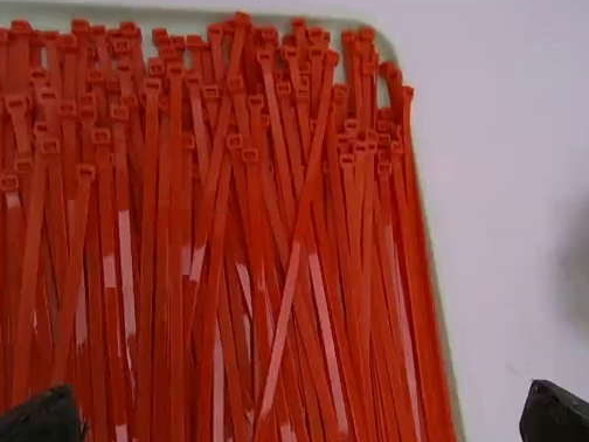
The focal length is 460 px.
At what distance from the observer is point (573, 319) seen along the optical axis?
30.7 centimetres

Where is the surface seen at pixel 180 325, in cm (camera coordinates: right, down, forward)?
(-5.7, 5.3, 22.8)

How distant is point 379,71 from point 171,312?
205mm

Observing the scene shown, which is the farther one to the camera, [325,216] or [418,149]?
[418,149]

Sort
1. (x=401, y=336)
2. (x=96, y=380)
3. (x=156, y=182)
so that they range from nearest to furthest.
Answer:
(x=96, y=380), (x=156, y=182), (x=401, y=336)

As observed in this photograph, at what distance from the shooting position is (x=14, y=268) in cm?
22.1

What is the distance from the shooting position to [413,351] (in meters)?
0.264

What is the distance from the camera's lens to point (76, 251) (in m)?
0.225

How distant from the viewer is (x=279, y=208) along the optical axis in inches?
10.13

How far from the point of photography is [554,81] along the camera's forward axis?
13.97 inches

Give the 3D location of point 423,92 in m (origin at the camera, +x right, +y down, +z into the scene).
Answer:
(0.090, -0.089, 0.321)

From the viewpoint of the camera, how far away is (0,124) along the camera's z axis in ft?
0.770

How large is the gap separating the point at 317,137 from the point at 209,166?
6.5cm

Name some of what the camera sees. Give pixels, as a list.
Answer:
- red plastic cable ties (209,285)

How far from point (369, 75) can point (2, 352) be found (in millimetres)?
260

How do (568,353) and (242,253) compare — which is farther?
(568,353)

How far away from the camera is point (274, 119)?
0.266 m

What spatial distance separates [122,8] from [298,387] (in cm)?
23.8
